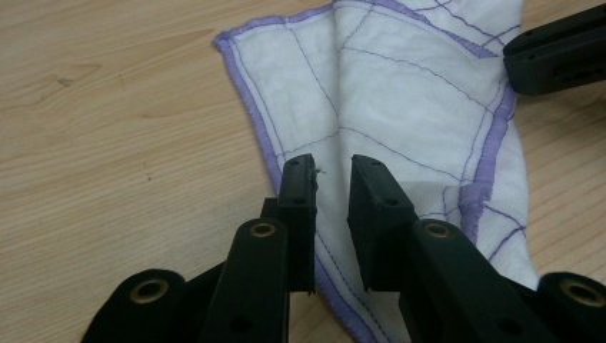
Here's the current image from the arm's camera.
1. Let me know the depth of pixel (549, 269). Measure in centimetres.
13.1 centimetres
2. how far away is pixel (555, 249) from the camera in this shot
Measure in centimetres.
13.4 centimetres
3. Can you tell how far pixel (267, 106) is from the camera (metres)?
0.172 metres
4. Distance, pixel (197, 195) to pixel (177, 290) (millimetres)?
94 millimetres
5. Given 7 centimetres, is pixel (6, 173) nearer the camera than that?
No
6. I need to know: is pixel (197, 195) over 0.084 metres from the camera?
Yes
